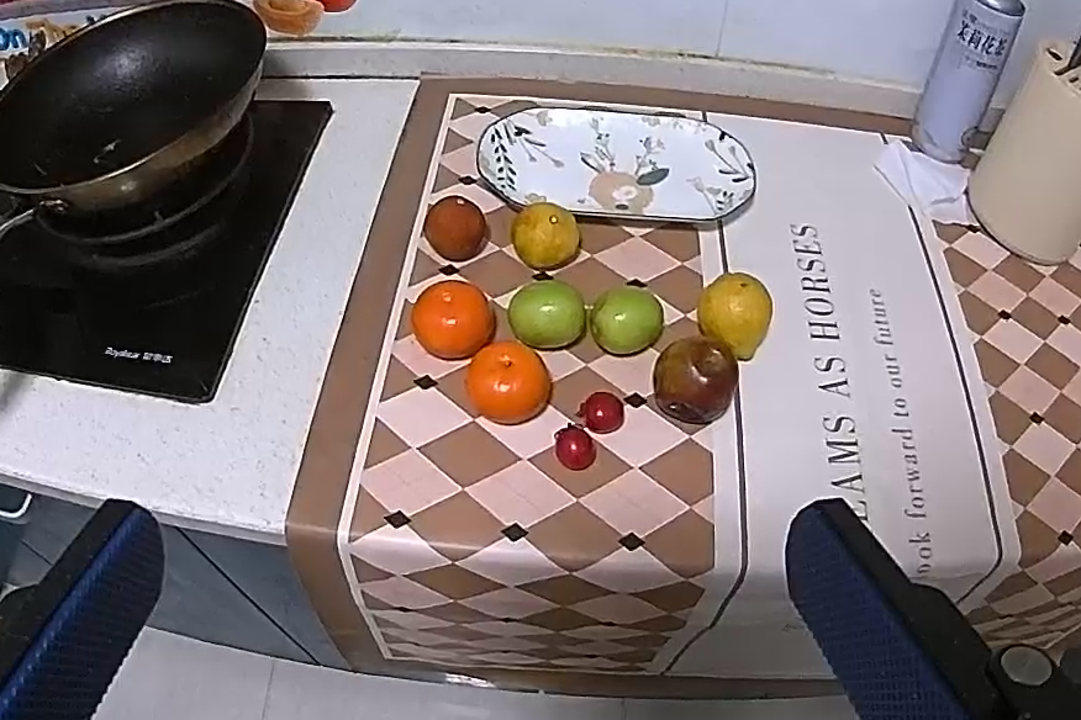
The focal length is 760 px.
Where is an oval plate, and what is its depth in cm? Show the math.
Location: (594, 160)
Endpoints: (476, 153), (754, 175)
Size in pixels = √((754 − 476)² + (175 − 153)²) = 279 px
True size ≈ 28.3 cm
Depth = focal length × true size / size in pixels = 760 × 28.3 / 279 = 77.1 cm
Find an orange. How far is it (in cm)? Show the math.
Location: (505, 377)
Endpoints: (465, 382), (550, 382)
Size in pixels = 550 − 465 = 85 px
True size ≈ 6.4 cm
Depth = focal length × true size / size in pixels = 760 × 6.4 / 85 = 57.2 cm
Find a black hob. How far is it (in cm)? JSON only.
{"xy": [156, 327], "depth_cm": 64.5}
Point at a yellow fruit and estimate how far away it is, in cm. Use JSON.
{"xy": [738, 305], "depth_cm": 58.6}
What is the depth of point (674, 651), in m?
0.623
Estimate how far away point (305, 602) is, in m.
0.691
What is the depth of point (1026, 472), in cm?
51.6
